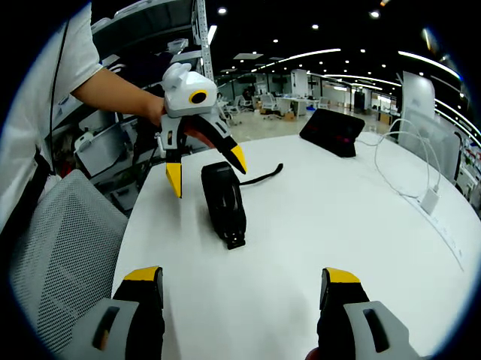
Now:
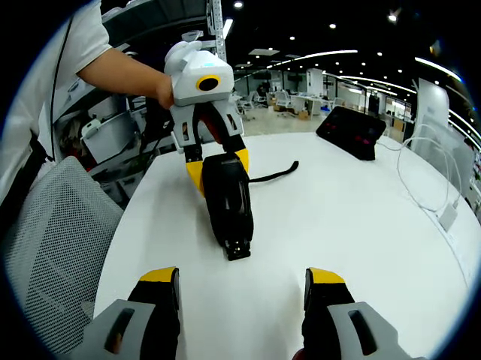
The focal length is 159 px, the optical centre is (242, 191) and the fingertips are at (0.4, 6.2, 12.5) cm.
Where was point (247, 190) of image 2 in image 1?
[239, 191]
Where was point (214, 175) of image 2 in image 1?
[211, 179]
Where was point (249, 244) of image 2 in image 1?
[244, 234]
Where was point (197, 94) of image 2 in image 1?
[190, 107]
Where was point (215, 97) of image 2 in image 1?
[205, 110]
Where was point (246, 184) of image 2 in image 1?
[237, 186]
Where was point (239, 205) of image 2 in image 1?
[233, 203]
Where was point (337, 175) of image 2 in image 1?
[319, 172]
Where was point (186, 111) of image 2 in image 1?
[176, 121]
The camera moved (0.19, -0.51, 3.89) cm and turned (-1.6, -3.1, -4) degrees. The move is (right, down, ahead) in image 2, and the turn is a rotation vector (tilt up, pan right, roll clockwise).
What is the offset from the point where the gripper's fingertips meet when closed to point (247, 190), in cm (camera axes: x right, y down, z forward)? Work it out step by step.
Same point in image 1: (239, 191)
Lens distortion: small
Corrected for the turn = (239, 191) rotated by (1.6, 3.1, 4) degrees = (248, 187)
Shift in y = 187 − 190 = -3 px, too small to triangulate
Depth by eye ≈ 15.6 cm
Right of the camera = (x − centre x) × depth / focal length = (247 − 242) × 15.6 / 159 = 0.5 cm
Down from the camera = (y − centre y) × depth / focal length = (190 − 191) × 15.6 / 159 = -0.1 cm
Offset = (right, down, depth) − fingertips = (0.5, -0.1, 15.6) − (0.4, 6.2, 12.5) = (0.1, -6.3, 3.1) cm
Would closing now pinch that exact spot? no
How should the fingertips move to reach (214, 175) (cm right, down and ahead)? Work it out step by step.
Same point in image 1: (211, 179)
Lens distortion: small
Corrected for the turn = (211, 179) rotated by (1.6, 3.1, 4) degrees = (221, 173)
Shift in x = 221 − 214 = 7 px, too small to triangulate
Depth by eye ≈ 15.2 cm
Right of the camera = (x − centre x) × depth / focal length = (214 − 242) × 15.2 / 159 = -2.7 cm
Down from the camera = (y − centre y) × depth / focal length = (175 − 191) × 15.2 / 159 = -1.5 cm
Offset = (right, down, depth) − fingertips = (-2.7, -1.5, 15.2) − (0.4, 6.2, 12.5) = (-3.1, -7.7, 2.7) cm
Would closing now pinch that exact spot? no
